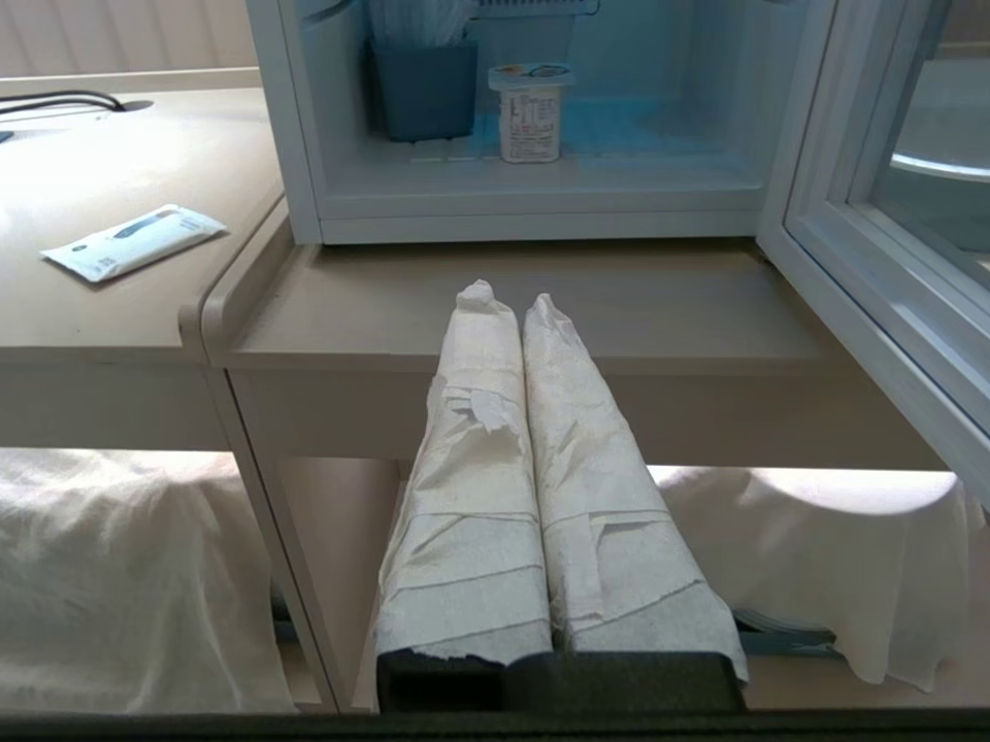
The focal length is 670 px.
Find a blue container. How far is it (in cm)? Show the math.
Location: (422, 75)
Endpoints: (378, 94), (475, 89)
Size in the image = √((475 - 378)² + (94 - 89)²) = 97 px
True size ≈ 8.1 cm
Distance = focal length · true size / size in the image = 670 · 8.1 / 97 = 55.9 cm
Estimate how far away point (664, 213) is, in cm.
49.7
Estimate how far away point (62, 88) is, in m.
1.03
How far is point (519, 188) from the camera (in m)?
0.50
